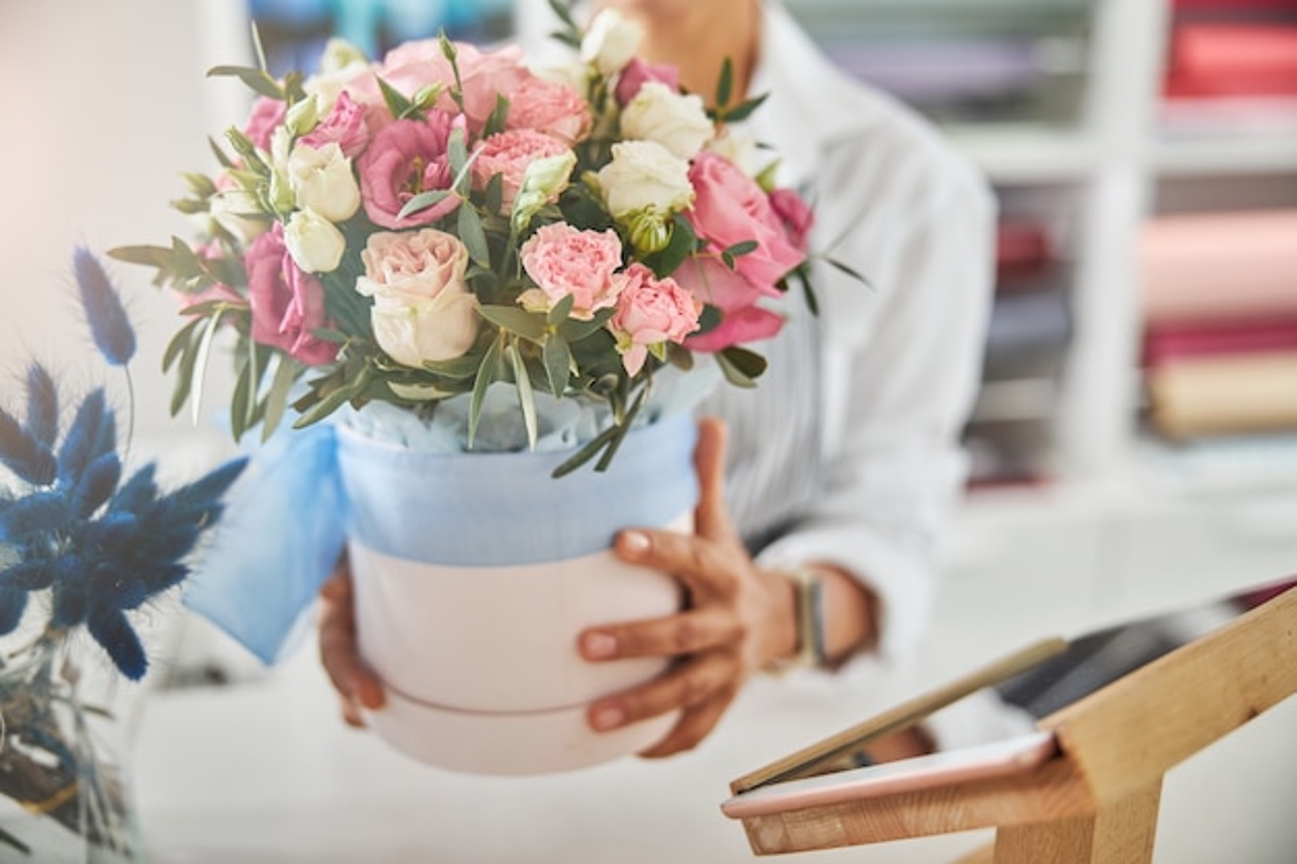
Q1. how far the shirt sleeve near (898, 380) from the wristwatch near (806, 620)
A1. 27.0 cm

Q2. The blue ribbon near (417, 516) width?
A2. 5.3 cm

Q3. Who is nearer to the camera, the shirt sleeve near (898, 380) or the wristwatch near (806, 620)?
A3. the wristwatch

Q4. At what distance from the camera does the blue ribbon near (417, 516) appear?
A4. 93.0 cm

